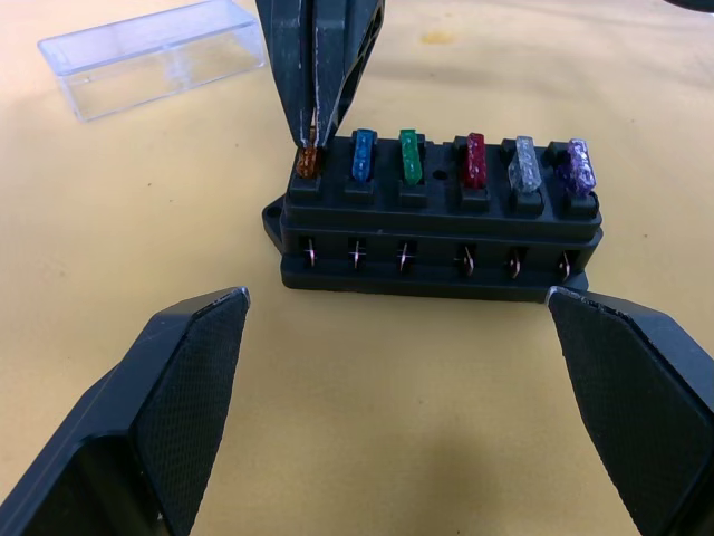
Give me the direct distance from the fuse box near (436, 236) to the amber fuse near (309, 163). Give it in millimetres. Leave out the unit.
42
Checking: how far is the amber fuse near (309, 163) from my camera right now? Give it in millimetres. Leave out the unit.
126
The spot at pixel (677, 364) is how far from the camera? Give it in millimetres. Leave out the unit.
63
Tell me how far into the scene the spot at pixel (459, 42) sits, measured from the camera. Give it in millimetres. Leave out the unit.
247
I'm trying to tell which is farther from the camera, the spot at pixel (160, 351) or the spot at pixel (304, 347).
spot at pixel (304, 347)
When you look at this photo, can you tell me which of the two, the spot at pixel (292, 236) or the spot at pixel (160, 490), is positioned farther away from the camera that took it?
spot at pixel (292, 236)
